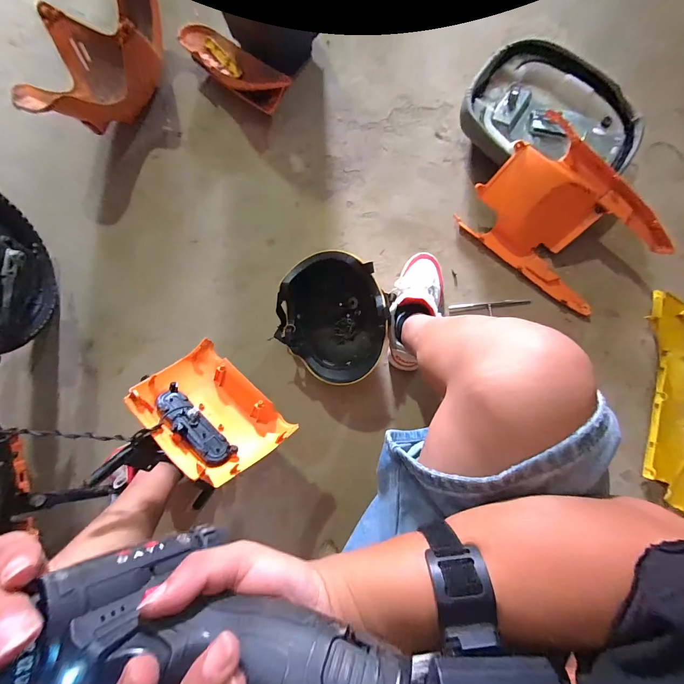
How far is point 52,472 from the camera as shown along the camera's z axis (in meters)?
0.800

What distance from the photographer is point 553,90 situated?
72.4 cm

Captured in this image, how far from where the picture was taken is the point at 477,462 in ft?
0.841

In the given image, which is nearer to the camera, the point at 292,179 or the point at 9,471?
the point at 9,471

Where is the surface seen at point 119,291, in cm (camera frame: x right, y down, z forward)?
(-56.0, -12.7, 81.4)

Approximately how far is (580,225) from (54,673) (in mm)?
945

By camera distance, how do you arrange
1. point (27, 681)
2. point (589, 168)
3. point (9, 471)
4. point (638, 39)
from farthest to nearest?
1. point (638, 39)
2. point (589, 168)
3. point (9, 471)
4. point (27, 681)

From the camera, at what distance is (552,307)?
2.396ft

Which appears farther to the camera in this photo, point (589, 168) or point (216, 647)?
point (589, 168)

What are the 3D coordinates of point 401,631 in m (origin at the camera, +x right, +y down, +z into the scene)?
(0.037, 0.181, 0.202)

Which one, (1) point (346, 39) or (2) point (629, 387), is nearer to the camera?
(2) point (629, 387)

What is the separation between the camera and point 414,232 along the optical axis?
796 millimetres

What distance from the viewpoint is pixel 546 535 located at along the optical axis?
225mm

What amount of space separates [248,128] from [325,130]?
0.202m

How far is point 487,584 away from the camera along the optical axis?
19.8cm

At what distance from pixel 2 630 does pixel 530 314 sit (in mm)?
849

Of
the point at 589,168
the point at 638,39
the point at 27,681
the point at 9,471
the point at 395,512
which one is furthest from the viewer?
the point at 638,39

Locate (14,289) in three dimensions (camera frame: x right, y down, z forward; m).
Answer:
(-0.655, -0.105, 0.647)

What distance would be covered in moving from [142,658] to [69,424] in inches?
33.60

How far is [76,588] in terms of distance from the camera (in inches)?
6.78

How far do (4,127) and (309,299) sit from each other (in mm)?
1147

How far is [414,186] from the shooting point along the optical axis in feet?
2.663

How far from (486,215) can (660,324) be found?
44.2 cm
